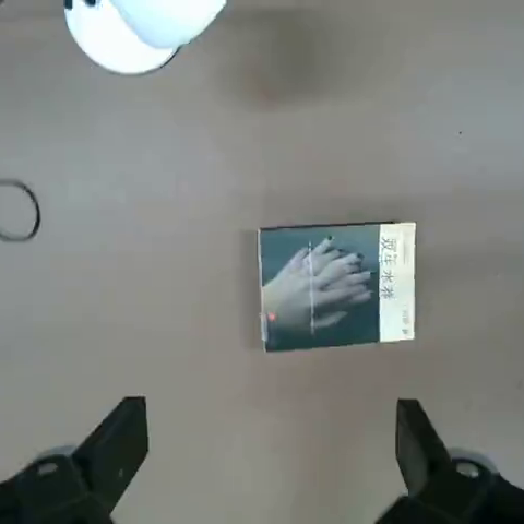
hmm, the book at (337,286)... left of my hand or right?
[1] left
[2] right
2
How far forward, along the gripper's axis, is the book at (337,286) from the tips of the jaws?
[1] 41.0 cm
[2] 8.8 cm
[3] 19.0 cm
1
